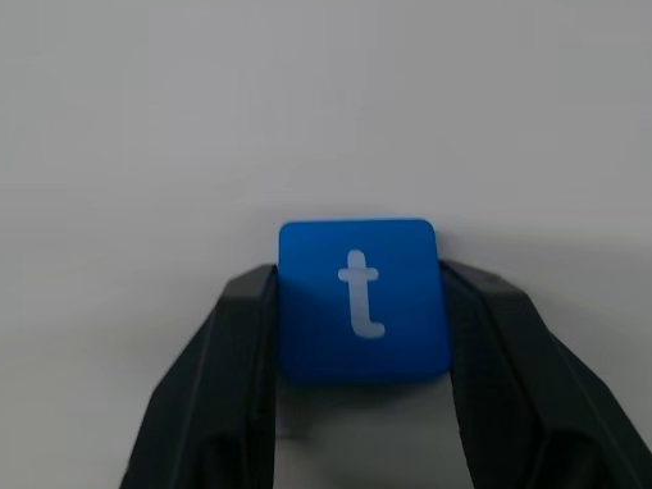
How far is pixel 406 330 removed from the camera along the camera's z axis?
9.2 centimetres

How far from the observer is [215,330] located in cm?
7.1

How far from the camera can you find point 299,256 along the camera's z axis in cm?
9.6

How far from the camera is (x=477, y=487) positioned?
0.254 ft

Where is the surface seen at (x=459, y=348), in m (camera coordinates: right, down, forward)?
(0.022, 0.017, 0.085)

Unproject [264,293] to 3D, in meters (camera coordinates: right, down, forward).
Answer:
(-0.010, 0.008, 0.080)

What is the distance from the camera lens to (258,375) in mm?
66

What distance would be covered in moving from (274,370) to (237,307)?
0.044 feet

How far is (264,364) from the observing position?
69mm

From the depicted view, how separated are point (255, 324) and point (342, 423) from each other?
0.145 feet

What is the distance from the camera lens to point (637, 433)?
6.4cm

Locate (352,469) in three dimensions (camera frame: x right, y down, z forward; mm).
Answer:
(5, 44, 100)

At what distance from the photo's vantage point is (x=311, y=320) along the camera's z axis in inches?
3.61

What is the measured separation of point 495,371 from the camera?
0.070 metres

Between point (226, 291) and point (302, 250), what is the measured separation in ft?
0.067
